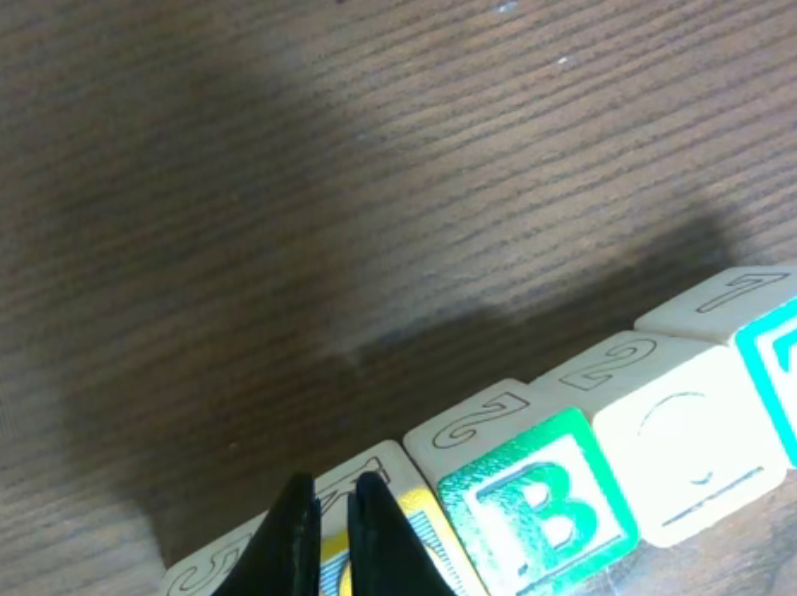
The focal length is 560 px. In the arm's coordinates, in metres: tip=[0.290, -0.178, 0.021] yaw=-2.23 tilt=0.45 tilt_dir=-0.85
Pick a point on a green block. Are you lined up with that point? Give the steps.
Green block: at (537, 511)
Where the gripper would land: (312, 456)
Error right in the picture ≈ 0.039 m
Error up in the picture ≈ -0.003 m
Picture right, in the arm's axes = (cos(yaw), sin(yaw)) = (cos(-2.23), sin(-2.23)) = (-0.612, -0.790)
Picture up, in the arm's axes = (-sin(yaw), cos(yaw)) = (0.790, -0.612)
Move = error right × picture right + error up × picture up = 0.039 × (-0.612, -0.790) + (-0.003) × (0.790, -0.612) = (-0.026, -0.029) m
Target = tip + move = (0.290, -0.178) + (-0.026, -0.029) = (0.264, -0.207) m
Length of the move = √((-0.026)² + (-0.029)²) = 0.039 m
Lined up (within 0.02 m)? 0.039 ≥ 0.02, so no
